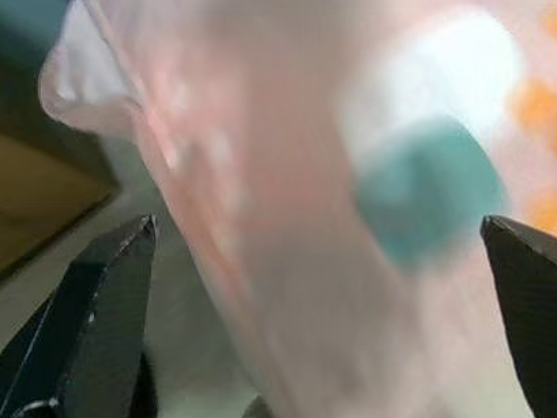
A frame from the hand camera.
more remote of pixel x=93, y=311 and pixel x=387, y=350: Pixel x=387, y=350.
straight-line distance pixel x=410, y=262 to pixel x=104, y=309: 10.4 centimetres.
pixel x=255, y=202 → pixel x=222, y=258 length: 2.2 centimetres.
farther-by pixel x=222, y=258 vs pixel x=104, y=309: 9.9 centimetres.
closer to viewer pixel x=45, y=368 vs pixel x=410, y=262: Pixel x=45, y=368.
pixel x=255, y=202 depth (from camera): 17.5 centimetres.
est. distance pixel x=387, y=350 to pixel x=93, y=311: 11.3 centimetres.
